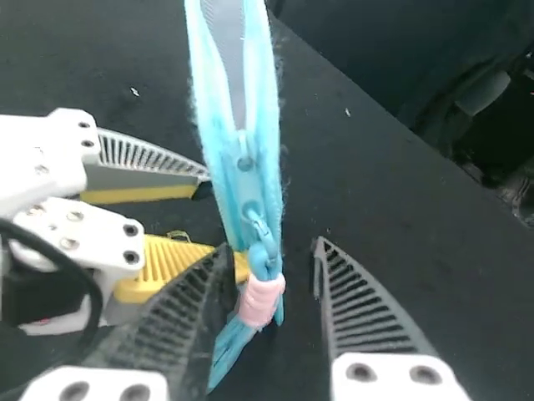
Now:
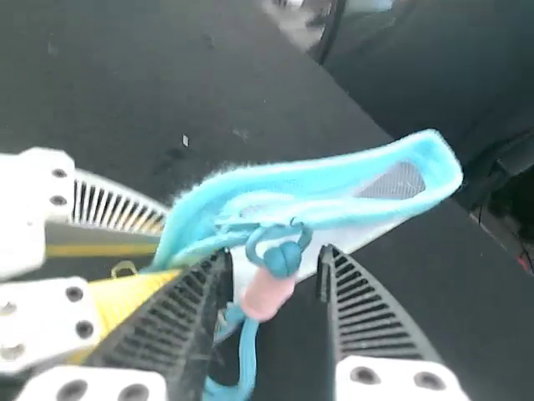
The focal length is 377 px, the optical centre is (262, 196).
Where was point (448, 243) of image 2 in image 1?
[411, 175]
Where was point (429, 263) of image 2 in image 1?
[393, 195]
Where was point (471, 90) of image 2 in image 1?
[424, 30]
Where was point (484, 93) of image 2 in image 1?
[437, 31]
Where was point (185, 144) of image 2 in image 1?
[136, 95]
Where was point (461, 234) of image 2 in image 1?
[423, 165]
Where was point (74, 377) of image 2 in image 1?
on the gripper
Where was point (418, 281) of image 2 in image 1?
[384, 212]
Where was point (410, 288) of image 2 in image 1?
[377, 219]
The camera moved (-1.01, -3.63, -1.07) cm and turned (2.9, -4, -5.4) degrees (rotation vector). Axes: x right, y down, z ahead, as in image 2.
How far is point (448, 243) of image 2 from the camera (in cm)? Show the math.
In image 1: (411, 175)
Lens distortion: small
With the camera's turn undone = (411, 175) rotated by (-2.9, 4, 5.4) degrees = (443, 210)
Parallax in y = 210 − 243 = -33 px
Pixels from centre = 210 − 196 = 14 px
Depth = (focal length × move down − pixels from centre × move ahead) ÷ parallax = (377 × (-3.63) − 14 × (-1.07)) ÷ (-33) = (-1368.51 − (-14.98)) ÷ (-33) = -1353.53 ÷ (-33) = 41.0 cm
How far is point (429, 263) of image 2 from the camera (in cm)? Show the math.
In image 1: (393, 195)
Lens distortion: small
With the camera's turn undone = (393, 195) rotated by (-2.9, 4, 5.4) degrees = (422, 228)
Parallax in y = 228 − 263 = -35 px
Pixels from centre = 228 − 196 = 32 px
Depth = (focal length × move down − pixels from centre × move ahead) ÷ parallax = (377 × (-3.63) − 32 × (-1.07)) ÷ (-35) = (-1368.51 − (-34.24)) ÷ (-35) = -1334.27 ÷ (-35) = 38.1 cm
